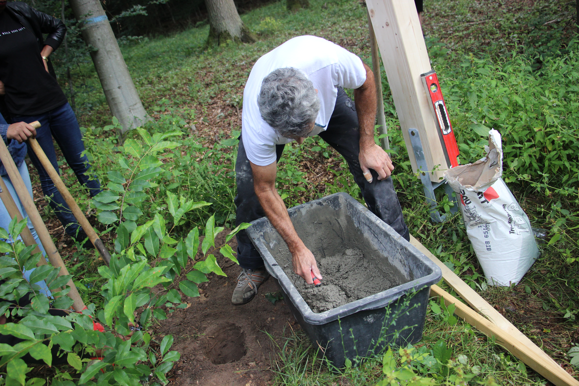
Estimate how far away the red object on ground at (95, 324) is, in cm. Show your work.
Edge pixels: (82, 308), (102, 332)
Real size ~ 13.9 cm
Size in the image = sqrt((102 - 82)**2 + (332 - 308)**2) = 31 px
Focal length ~ 360 px
Depth = focal length * real size / size in the image = 360 * 13.9 / 31 = 161.4 cm
